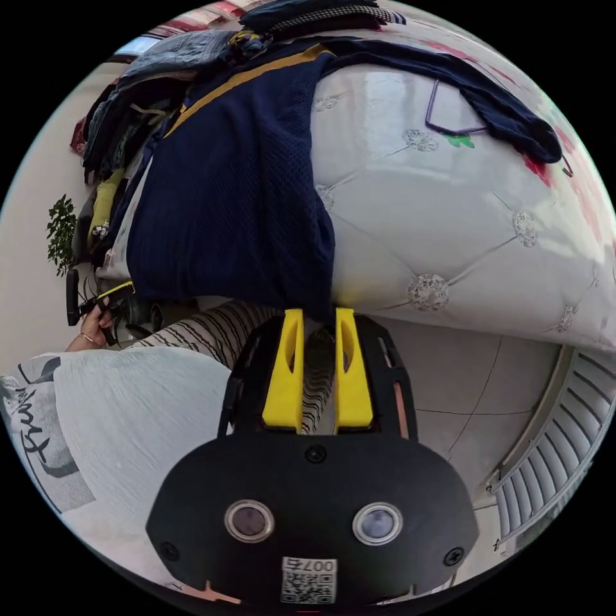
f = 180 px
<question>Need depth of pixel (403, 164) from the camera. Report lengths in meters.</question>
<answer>It's roughly 0.116m from the lens.</answer>
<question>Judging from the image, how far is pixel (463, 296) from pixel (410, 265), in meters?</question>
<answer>About 0.058m, straight-line.</answer>
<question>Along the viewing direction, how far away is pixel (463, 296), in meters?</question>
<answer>Looks like 0.123m.</answer>
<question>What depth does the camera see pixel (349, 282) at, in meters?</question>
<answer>Its depth is about 0.156m.</answer>
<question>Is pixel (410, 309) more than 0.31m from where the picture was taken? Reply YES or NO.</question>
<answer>NO</answer>
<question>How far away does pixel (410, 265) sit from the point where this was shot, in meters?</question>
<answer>About 0.133m.</answer>
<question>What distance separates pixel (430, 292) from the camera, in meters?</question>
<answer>I'd say 0.135m.</answer>
